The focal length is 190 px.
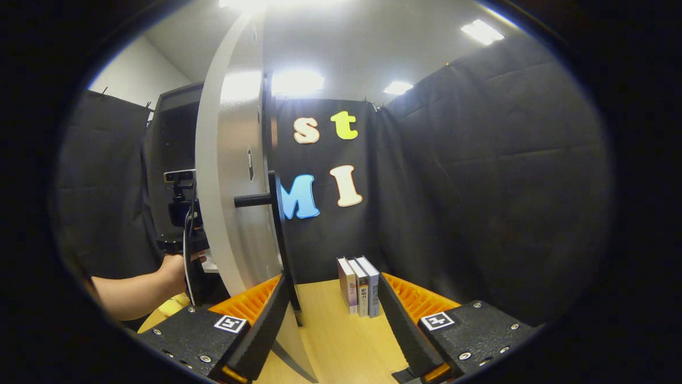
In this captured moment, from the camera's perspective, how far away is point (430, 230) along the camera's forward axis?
0.94m

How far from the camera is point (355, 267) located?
584 millimetres

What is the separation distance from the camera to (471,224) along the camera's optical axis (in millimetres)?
671

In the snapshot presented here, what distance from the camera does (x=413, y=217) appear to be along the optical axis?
103.0 centimetres

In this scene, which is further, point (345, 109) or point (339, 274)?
point (345, 109)

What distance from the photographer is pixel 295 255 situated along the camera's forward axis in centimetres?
96.3

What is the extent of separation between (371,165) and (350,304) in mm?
986

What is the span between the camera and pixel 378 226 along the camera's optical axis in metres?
1.17

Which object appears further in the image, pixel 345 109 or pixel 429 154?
pixel 345 109

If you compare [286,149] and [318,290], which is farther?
[286,149]

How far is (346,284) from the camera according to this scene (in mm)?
555

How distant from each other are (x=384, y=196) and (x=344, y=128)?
0.64 meters

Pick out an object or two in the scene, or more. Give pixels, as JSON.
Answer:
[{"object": "white cabinet door", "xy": [228, 199]}, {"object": "wooden table", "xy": [337, 340]}]

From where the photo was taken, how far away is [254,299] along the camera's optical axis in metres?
0.10

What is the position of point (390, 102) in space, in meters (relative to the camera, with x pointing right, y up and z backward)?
(0.358, 0.712, -1.134)

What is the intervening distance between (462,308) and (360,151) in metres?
1.28

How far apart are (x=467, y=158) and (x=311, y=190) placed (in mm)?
871

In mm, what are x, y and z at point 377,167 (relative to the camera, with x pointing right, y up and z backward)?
(250, 189, -1231)
